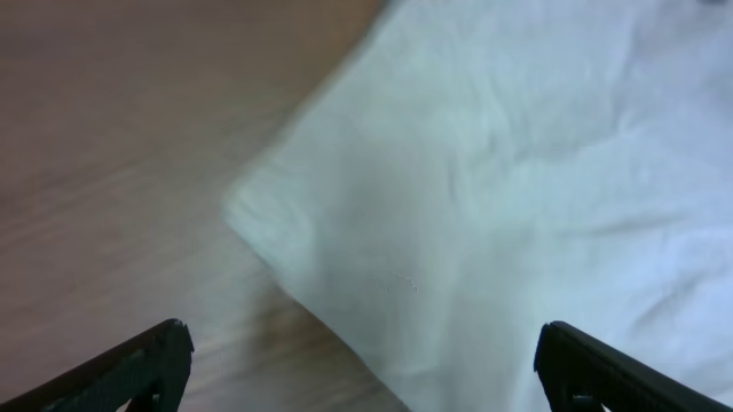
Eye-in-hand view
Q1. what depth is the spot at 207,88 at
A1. About 0.237 metres.

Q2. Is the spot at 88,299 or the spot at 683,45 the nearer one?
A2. The spot at 88,299.

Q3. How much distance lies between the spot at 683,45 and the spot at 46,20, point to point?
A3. About 0.419 metres.

